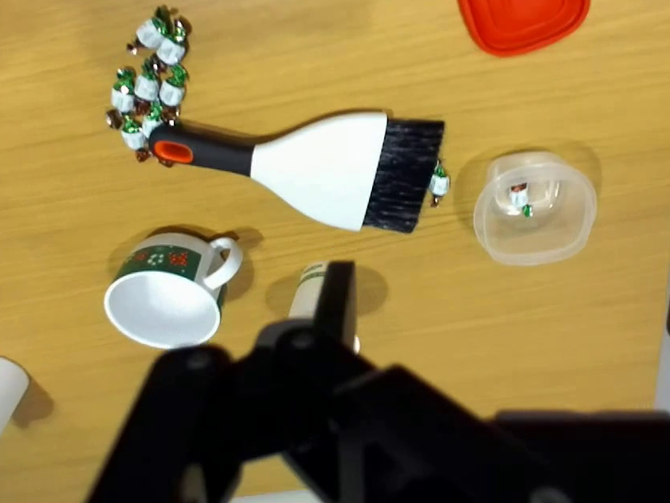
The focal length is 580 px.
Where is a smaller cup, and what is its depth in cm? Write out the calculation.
Pixel: (165, 290)
Edges: (149, 345), (189, 235)
Apparent size = √((189 − 149)² + (345 − 235)²) = 117 px
Real size ≈ 13.8 cm
Depth = focal length × real size / apparent size = 580 × 13.8 / 117 = 68.4 cm
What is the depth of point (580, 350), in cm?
83.6
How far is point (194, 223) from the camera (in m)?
0.674
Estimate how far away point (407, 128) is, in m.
0.596
